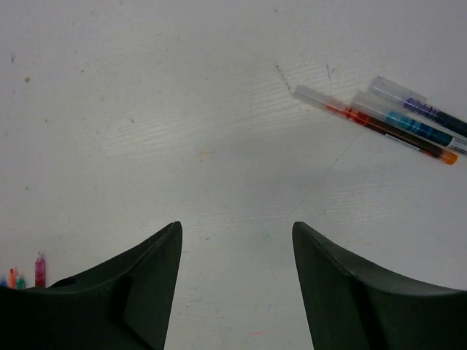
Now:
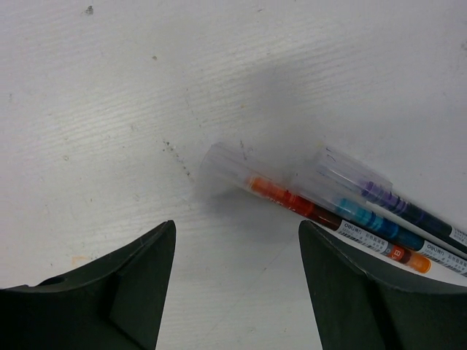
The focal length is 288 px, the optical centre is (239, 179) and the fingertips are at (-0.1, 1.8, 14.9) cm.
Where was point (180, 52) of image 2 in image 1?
[293, 6]
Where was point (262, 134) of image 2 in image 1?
[341, 61]
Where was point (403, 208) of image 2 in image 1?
[434, 114]
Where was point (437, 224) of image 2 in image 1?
[461, 123]
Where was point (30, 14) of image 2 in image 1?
out of view
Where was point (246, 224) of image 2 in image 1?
[324, 127]
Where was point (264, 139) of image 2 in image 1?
[342, 65]
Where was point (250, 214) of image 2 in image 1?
[326, 121]
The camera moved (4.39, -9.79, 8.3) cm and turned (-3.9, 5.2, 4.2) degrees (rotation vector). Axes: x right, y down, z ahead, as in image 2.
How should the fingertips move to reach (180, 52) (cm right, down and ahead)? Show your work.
Match in image 1: (293, 6)
Lens distortion: small
With the camera's turn undone = (293, 6) rotated by (3.9, -5.2, -4.2) degrees = (254, -22)
Disparity in x = 254 - 180 = 74 px
Pixels from centre = 254 - 239 = 15 px
Depth = (focal length * move right - pixels from centre * move ahead) / disparity = (288 * 4.39 - 15 * 8.3) / 74 = (1264.32 - 124.5) / 74 = 1139.82 / 74 = 15.4 cm
Right of the camera = (x - centre x) * depth / focal length = (180 - 239) * 15.4 / 288 = -3.2 cm
Down from the camera = (y - centre y) * depth / focal length = (52 - 179) * 15.4 / 288 = -6.8 cm
From the fingertips = (right, down, depth) - fingertips = (-3.2, -6.8, 15.4) - (-0.1, 1.8, 14.9) = (-3.1, -8.6, 0.5) cm
Between the fingers? no
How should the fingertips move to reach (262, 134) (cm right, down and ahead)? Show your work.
Match in image 1: (341, 61)
Lens distortion: small
With the camera's turn undone = (341, 61) rotated by (3.9, -5.2, -4.2) degrees = (306, 35)
Disparity in y = 35 - 134 = -99 px
Pixels from centre = 35 - 179 = -144 px
Depth = (focal length * move down - pixels from centre * move ahead) / disparity = (288 * (-9.79) - (-144) * 8.3) / (-99) = (-2819.52 - (-1195.2)) / (-99) = -1624.32 / (-99) = 16.4 cm
Right of the camera = (x - centre x) * depth / focal length = (262 - 239) * 16.4 / 288 = 1.3 cm
Down from the camera = (y - centre y) * depth / focal length = (134 - 179) * 16.4 / 288 = -2.6 cm
From the fingertips = (right, down, depth) - fingertips = (1.3, -2.6, 16.4) - (-0.1, 1.8, 14.9) = (1.4, -4.4, 1.5) cm
Between the fingers? no
